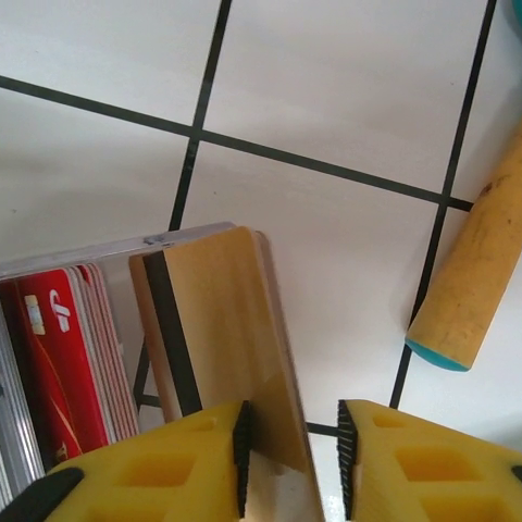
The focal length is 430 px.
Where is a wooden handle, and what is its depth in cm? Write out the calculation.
Position in the image: (451, 323)
Endpoints: (465, 224), (521, 249)
Span in the image = sqrt((521 - 465)^2 + (249 - 224)^2) = 61 px
Actual span: about 2.1 cm
Depth = focal length * actual span / span in the image = 430 * 2.1 / 61 = 14.8 cm
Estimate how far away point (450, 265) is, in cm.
15.9
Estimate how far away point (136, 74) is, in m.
0.152
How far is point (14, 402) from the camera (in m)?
0.105
